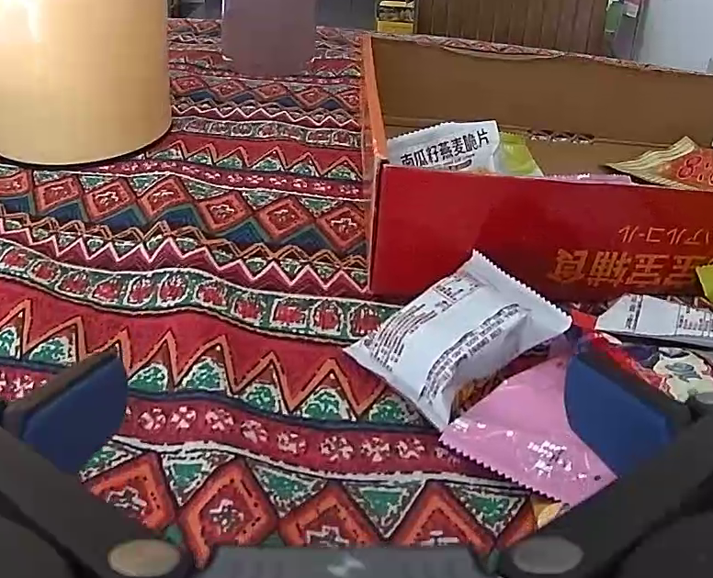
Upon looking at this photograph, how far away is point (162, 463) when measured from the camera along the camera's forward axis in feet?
0.770

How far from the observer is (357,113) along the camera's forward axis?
531 millimetres

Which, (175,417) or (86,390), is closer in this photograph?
(86,390)

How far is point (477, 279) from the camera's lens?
29.7 centimetres

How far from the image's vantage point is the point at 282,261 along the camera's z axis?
350 mm

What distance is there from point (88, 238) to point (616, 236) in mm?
271

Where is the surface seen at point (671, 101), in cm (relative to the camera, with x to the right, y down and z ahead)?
(25.7, -14.5, 50.1)

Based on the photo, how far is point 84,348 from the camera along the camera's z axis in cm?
27.6

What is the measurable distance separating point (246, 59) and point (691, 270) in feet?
1.418

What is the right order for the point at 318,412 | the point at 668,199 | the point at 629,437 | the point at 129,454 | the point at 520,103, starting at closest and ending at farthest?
the point at 629,437
the point at 129,454
the point at 318,412
the point at 668,199
the point at 520,103

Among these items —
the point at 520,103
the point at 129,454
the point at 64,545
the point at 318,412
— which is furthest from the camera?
the point at 520,103

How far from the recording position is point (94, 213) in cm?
37.4

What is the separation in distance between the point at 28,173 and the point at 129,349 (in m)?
0.193

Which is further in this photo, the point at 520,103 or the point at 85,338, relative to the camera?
the point at 520,103

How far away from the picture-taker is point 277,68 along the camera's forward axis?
0.596m

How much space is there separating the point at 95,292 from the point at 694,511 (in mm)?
291

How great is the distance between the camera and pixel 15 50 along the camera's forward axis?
0.371 m

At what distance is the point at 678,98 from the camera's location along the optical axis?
1.637 feet

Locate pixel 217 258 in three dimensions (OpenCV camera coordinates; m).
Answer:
(-0.070, -0.015, 0.343)

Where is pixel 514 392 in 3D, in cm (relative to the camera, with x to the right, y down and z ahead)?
(6.0, 4.0, 25.4)

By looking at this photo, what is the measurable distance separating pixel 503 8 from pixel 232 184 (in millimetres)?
1007

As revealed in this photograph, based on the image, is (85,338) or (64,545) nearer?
(64,545)

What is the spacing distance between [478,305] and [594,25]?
1.128 meters
